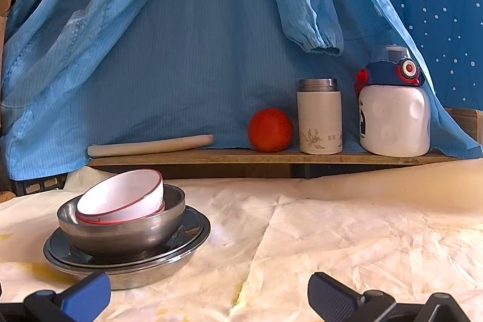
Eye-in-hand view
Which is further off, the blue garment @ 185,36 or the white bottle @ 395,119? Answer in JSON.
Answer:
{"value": "blue garment"}
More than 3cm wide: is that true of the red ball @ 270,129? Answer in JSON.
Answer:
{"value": true}
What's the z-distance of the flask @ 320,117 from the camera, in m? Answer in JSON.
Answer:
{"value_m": 0.398}
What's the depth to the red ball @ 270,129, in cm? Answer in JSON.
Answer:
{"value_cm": 44.0}
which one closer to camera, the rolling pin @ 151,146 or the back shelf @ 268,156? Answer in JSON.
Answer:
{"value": "back shelf"}
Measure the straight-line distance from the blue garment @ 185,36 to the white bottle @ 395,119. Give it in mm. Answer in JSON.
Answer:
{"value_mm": 380}
